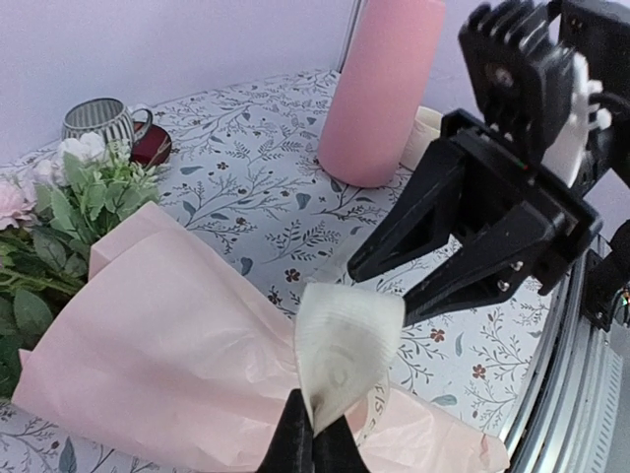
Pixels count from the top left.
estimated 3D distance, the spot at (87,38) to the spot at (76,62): 1.6in.
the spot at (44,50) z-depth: 12.8in.
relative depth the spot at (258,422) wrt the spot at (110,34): -8.1in.
